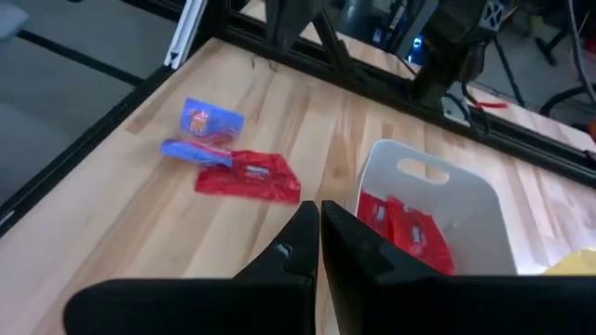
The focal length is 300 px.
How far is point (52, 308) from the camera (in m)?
0.214
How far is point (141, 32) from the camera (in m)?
1.808
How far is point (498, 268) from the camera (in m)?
0.264
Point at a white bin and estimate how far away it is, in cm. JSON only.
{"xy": [460, 201], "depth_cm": 33.3}
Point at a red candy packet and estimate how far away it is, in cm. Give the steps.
Location: (259, 177)
Edges: (200, 169), (297, 179)
Size in pixels = √((297 - 200)² + (179 - 169)²) = 98 px
True size ≈ 10.5 cm
Distance from the camera = focal length · true size / size in pixels = 300 · 10.5 / 98 = 32.1 cm
